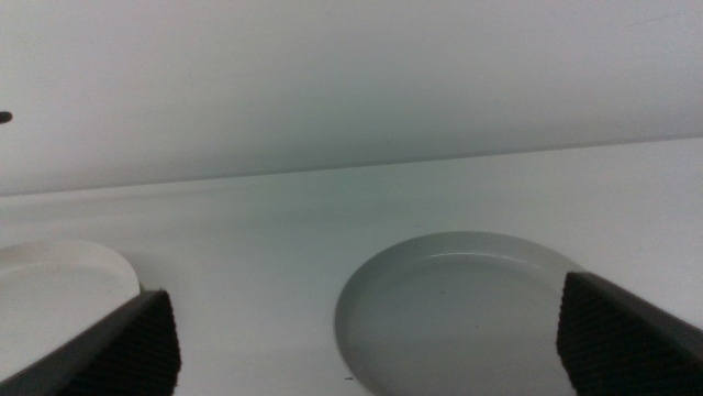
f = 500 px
What distance lies between the grey bowl seen at column 461, row 303 and the tips of the gripper? [centimetres] 27.2
Given the gripper's current pointing direction, how far ahead of the fingertips is the white bowl seen at column 55, row 288? [centimetres] 27.6
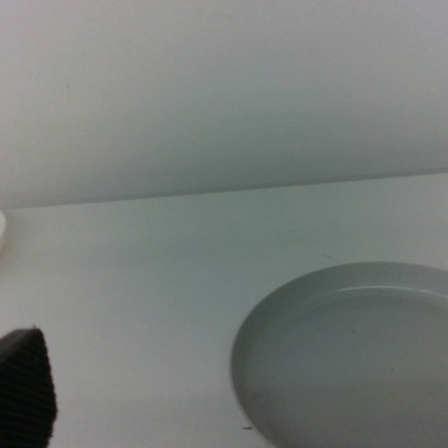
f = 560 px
What distance lies between the grey bowl seen at column 375, row 350 and the tips of the gripper? [centimetres] 26.2
